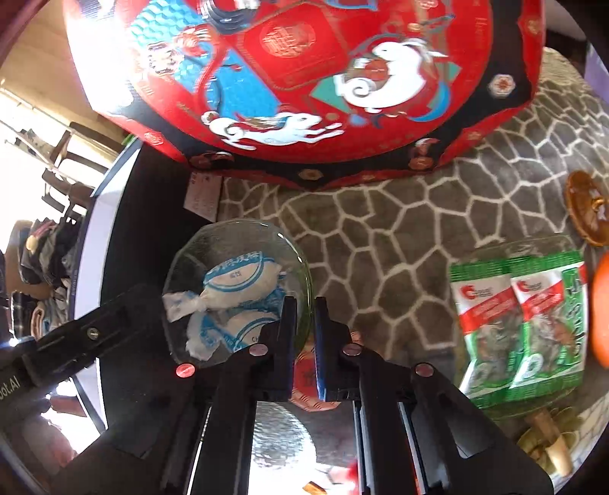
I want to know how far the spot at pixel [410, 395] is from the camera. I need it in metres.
0.060 metres
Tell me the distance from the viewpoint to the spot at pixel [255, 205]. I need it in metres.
0.235 metres
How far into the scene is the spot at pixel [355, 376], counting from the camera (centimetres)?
7.1 centimetres
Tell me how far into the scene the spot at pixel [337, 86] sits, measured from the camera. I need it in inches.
3.7 inches
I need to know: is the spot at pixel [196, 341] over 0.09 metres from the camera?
yes
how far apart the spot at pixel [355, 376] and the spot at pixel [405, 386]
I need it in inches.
0.7 inches
